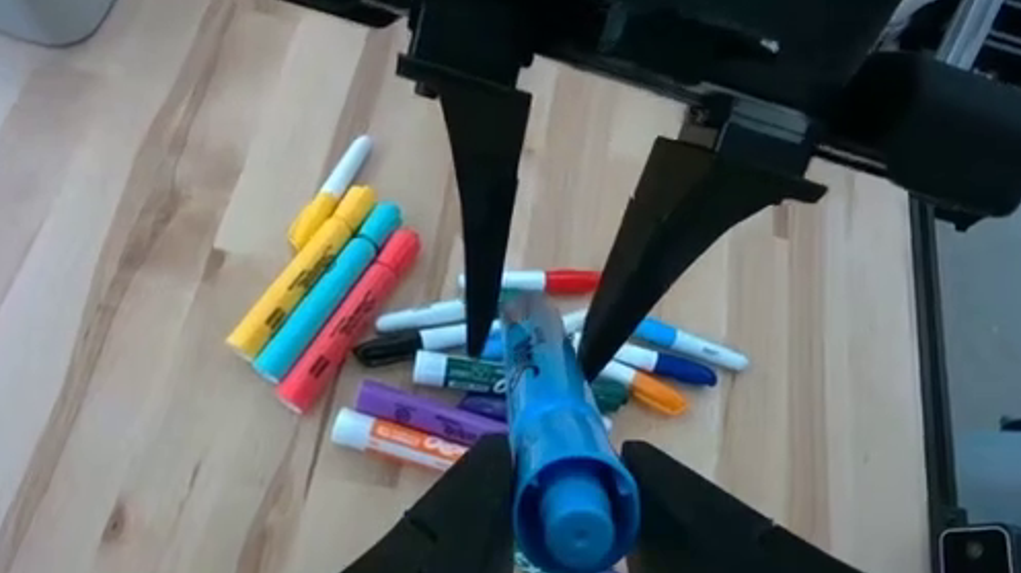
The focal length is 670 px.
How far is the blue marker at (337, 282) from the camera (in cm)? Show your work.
Real size ≈ 12.3 cm
Edge pixels: (263, 376), (398, 205)
Size in pixels = √((398 - 263)² + (376 - 205)²) = 218 px
Distance from the camera = focal length × real size / size in pixels = 670 × 12.3 / 218 = 37.8 cm
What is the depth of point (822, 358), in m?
0.426
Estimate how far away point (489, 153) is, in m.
0.153
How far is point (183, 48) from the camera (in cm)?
41.1
